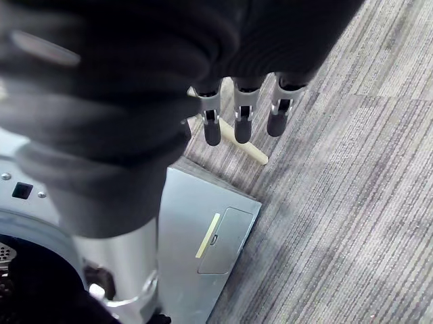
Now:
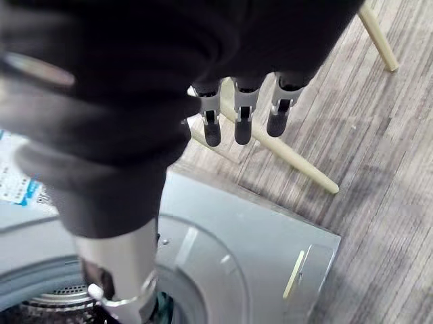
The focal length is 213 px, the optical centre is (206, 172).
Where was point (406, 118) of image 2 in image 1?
[331, 93]
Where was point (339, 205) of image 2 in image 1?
[267, 175]
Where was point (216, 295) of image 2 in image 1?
hidden
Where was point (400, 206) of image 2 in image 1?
[313, 175]
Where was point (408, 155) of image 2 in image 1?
[328, 128]
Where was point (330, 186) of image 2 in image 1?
[261, 158]
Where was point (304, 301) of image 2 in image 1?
[221, 262]
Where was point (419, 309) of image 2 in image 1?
[318, 267]
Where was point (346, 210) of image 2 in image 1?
[271, 180]
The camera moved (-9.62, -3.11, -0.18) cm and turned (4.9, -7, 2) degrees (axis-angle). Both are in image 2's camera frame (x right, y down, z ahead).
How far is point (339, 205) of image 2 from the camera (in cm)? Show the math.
Match in image 1: (267, 175)
Lens distortion: small
Corrected for the turn = (267, 175) rotated by (-4.9, 7, -2) degrees = (297, 191)
Disparity in x = 297 - 339 = -42 px
Pixels from centre = 297 - 206 = 91 px
Depth = (focal length × move right - pixels from centre × move ahead) / disparity = (213 × (-9.62) - 91 × (-0.18)) / (-42) = (-2049.06 - (-16.38)) / (-42) = -2032.68 / (-42) = 48.4 cm
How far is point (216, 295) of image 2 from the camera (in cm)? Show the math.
Match in image 1: hidden, so can't triangulate
Estimated depth ≈ 30.3 cm
